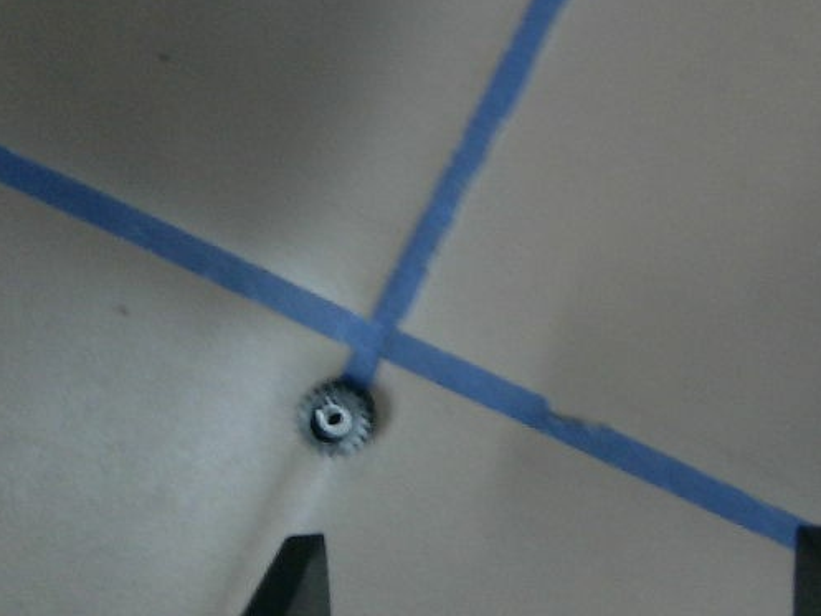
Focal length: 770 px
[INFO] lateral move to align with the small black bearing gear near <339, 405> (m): 0.06 left
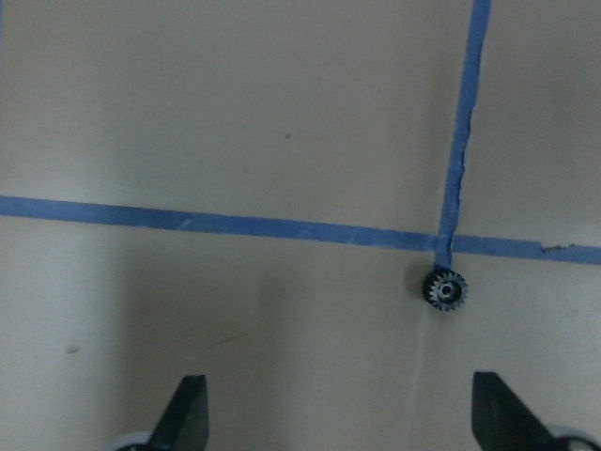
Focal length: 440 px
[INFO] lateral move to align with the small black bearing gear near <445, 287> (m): 0.06 right
